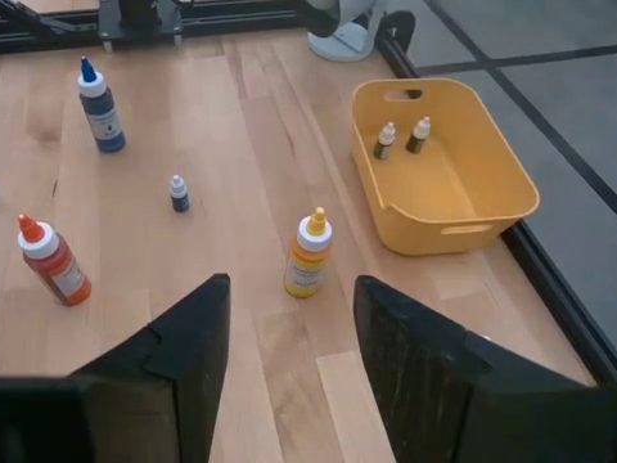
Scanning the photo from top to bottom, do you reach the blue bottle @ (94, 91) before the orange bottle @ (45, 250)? Yes
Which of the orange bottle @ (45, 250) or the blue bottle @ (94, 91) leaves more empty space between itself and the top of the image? The orange bottle
